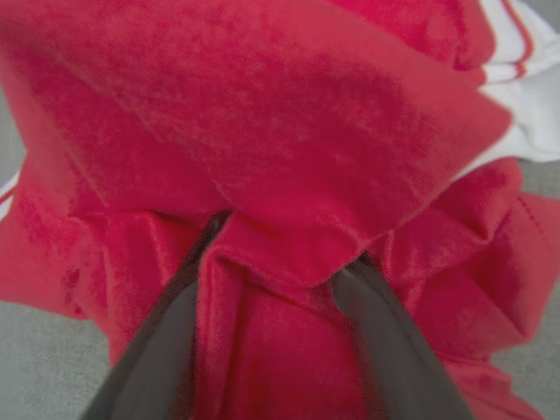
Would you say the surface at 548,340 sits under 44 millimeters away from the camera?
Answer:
no
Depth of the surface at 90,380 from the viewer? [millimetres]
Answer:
131
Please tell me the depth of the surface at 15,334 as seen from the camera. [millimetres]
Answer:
146
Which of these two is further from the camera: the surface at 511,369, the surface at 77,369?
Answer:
surface at 77,369
